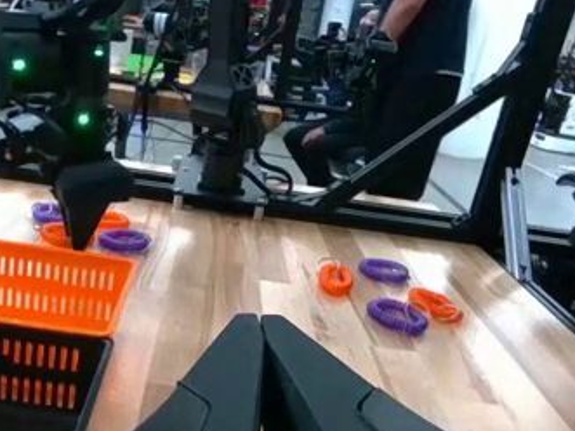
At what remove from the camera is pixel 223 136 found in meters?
0.729

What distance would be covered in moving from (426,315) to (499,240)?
0.278m

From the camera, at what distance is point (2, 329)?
0.314 meters

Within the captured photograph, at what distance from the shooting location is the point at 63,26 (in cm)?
44.1

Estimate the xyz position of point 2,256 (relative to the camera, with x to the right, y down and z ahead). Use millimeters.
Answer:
(-223, 32, 414)

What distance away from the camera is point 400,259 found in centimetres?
70.8

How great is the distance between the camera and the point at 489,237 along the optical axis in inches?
31.47

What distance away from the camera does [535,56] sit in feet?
2.408

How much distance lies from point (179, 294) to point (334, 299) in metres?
0.156

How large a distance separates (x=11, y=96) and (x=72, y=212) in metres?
0.105

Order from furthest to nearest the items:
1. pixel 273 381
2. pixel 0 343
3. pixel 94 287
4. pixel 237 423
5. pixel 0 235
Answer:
pixel 0 235
pixel 94 287
pixel 0 343
pixel 273 381
pixel 237 423

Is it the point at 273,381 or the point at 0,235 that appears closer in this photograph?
the point at 273,381

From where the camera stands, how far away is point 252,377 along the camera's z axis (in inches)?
2.99

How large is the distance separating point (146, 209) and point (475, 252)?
0.437 metres

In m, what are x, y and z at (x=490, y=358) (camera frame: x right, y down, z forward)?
(0.177, 0.127, 0.514)

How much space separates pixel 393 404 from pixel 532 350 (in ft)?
1.733

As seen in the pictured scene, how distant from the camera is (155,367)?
39.8 centimetres

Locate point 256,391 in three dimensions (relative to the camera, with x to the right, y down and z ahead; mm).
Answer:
(-4, 23, 72)

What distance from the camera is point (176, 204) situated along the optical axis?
29.16 inches

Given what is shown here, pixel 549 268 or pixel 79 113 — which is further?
pixel 549 268

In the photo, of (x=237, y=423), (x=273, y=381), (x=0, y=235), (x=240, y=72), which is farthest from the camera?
(x=240, y=72)

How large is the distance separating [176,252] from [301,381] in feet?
1.759

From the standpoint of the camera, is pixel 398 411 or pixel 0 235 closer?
pixel 398 411
